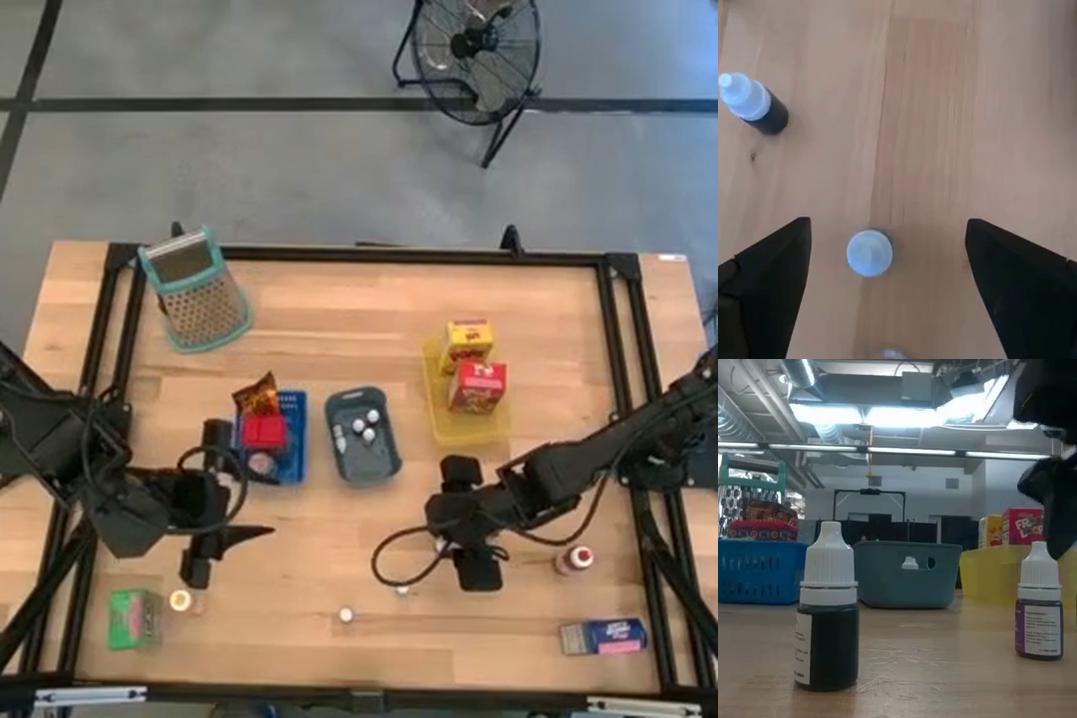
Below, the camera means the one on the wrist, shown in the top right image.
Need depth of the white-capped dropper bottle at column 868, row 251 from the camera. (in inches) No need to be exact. Around 5 in
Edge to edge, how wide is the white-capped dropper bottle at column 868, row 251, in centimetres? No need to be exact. Around 2 cm
